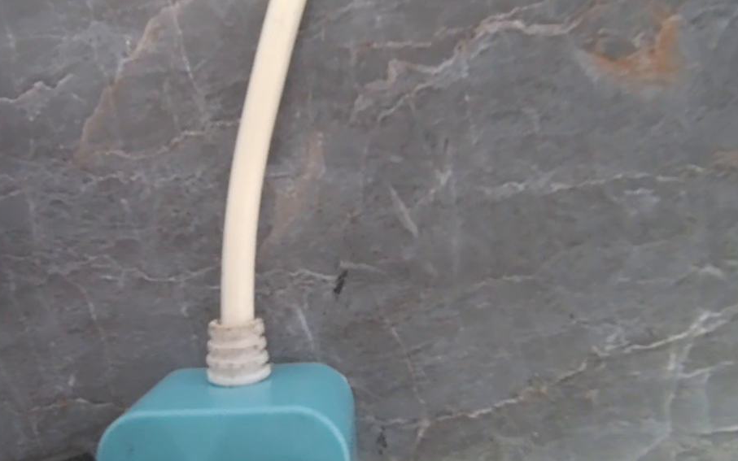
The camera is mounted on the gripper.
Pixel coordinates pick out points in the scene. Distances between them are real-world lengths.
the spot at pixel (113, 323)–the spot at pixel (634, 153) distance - 122 mm.
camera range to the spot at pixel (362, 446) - 127 mm.
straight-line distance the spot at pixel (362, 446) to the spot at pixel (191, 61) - 93 mm.
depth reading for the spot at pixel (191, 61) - 126 mm.
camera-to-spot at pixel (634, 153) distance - 128 mm.
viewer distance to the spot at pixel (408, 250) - 127 mm.
